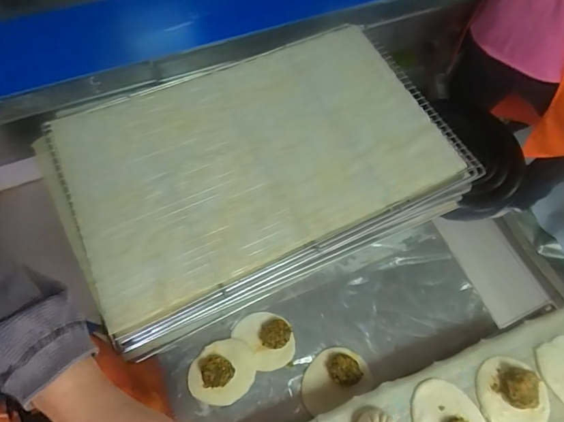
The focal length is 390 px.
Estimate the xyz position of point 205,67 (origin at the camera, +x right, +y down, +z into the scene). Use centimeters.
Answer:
(-14.3, -27.1, 74.0)

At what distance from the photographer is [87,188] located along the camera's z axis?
0.601 m

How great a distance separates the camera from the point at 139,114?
26.24 inches

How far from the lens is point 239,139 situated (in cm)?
64.9

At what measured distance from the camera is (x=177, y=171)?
0.627m

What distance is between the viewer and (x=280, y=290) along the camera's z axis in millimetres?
627

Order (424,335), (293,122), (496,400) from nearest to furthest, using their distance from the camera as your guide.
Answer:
1. (496,400)
2. (424,335)
3. (293,122)

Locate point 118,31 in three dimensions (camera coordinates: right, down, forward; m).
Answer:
(-0.343, -0.376, 0.825)

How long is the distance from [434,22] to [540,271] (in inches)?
36.79

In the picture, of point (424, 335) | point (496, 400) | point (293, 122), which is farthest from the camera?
point (293, 122)

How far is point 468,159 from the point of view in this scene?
66.3 cm

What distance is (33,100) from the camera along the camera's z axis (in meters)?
0.704

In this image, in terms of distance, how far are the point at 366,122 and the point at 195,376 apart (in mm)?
480

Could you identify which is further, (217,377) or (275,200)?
(275,200)

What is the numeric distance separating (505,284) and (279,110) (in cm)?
107.9

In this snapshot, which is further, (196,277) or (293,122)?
(293,122)

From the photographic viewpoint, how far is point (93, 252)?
560 mm

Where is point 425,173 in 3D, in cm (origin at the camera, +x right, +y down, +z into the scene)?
(23.1, -6.1, 63.2)

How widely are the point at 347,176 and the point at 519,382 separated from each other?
35.2 centimetres

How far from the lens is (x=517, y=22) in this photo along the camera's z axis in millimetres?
777

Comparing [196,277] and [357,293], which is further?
[357,293]

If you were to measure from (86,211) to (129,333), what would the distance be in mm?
195

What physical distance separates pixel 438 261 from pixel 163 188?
46.3 centimetres
